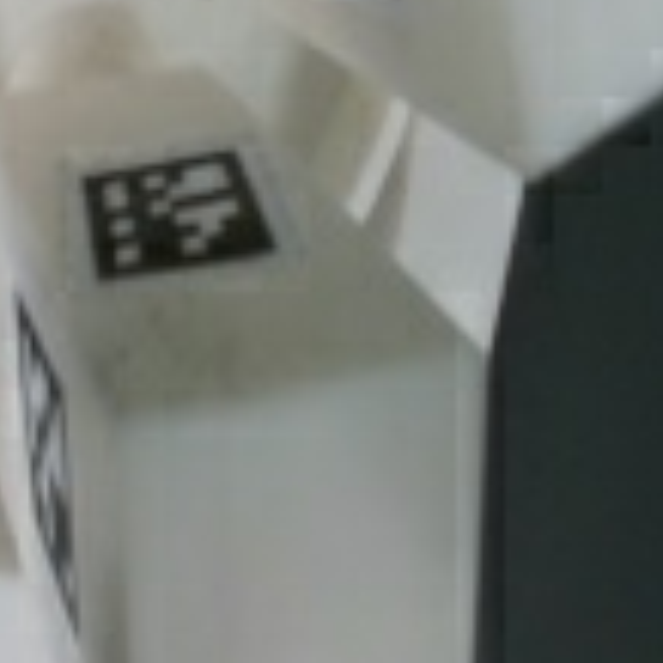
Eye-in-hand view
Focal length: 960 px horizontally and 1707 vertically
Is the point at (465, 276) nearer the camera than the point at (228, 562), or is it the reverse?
the point at (228, 562)
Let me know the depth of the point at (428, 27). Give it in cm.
~10.7 cm
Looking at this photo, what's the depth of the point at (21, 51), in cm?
~16.3 cm
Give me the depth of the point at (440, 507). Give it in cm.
~9.5 cm
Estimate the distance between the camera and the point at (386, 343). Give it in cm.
~9.4 cm
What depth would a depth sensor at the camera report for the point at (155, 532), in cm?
~8.7 cm
